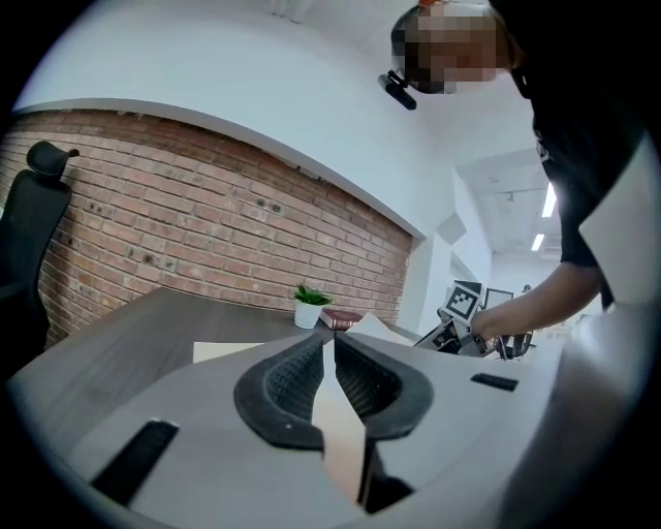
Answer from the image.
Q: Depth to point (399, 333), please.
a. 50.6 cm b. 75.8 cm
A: b.
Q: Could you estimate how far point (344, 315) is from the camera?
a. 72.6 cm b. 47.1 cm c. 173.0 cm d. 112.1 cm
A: a.
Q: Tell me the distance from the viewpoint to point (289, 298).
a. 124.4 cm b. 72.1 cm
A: b.
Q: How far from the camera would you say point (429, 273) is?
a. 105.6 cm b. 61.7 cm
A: a.
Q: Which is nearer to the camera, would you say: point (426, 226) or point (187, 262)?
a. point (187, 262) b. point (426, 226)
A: a.
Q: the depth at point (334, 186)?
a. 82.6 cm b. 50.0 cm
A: a.
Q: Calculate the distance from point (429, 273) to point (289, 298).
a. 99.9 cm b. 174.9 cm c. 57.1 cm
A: a.
